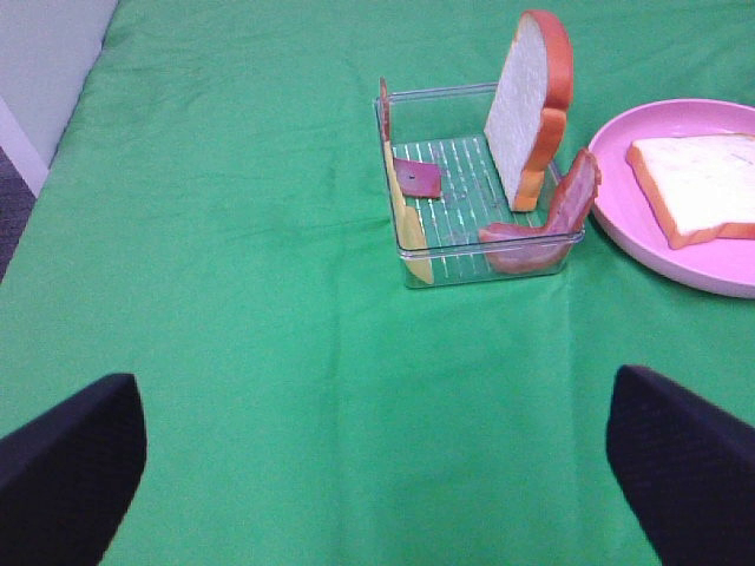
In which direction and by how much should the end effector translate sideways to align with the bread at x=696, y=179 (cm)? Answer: right 26.1
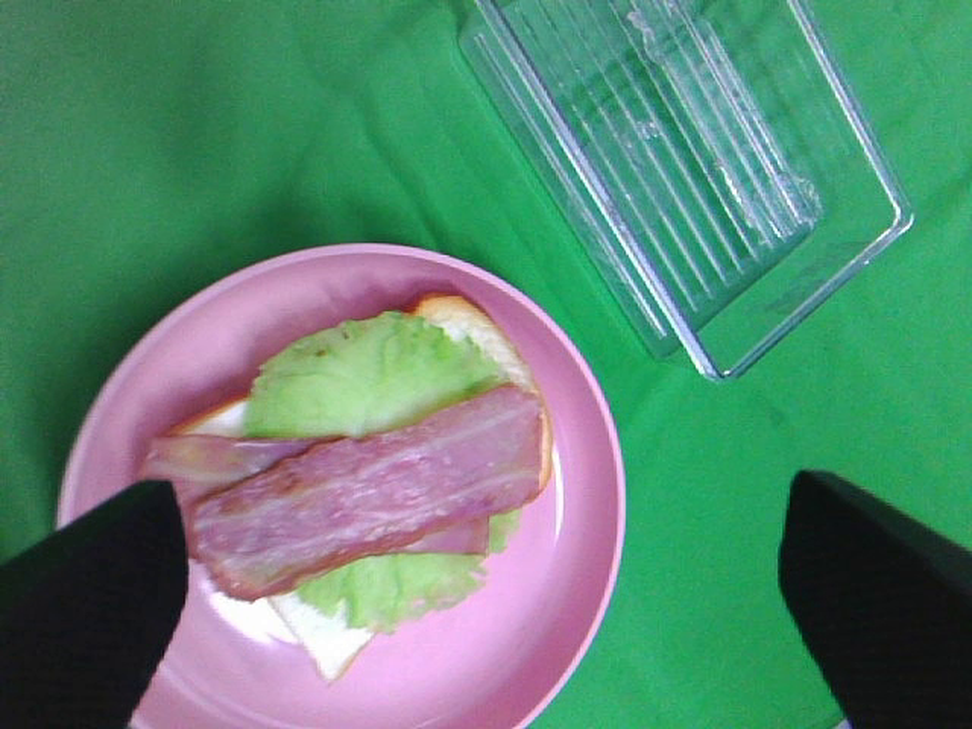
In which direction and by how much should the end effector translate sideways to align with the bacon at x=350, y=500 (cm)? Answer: left 4.7
